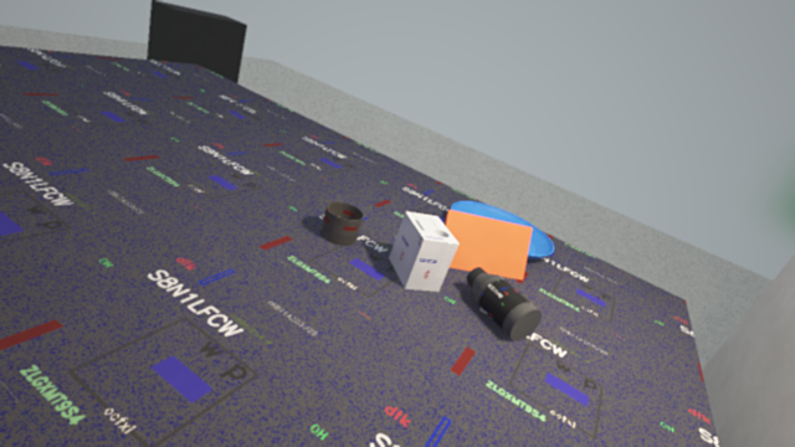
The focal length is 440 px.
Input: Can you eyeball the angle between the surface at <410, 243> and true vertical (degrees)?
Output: 0 deg
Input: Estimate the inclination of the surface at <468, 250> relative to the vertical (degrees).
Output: 26 deg
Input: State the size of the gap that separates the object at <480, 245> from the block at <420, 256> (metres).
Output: 0.030 m
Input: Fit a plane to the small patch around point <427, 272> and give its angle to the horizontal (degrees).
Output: 90 deg
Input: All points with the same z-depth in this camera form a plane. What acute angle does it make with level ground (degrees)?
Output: 67 deg
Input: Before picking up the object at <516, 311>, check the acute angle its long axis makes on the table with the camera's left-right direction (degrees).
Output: 60 deg
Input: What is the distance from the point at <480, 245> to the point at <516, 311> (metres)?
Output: 0.174 m
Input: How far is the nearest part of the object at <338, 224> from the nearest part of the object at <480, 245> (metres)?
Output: 0.128 m
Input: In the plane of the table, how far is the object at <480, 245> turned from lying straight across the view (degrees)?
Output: 12 deg
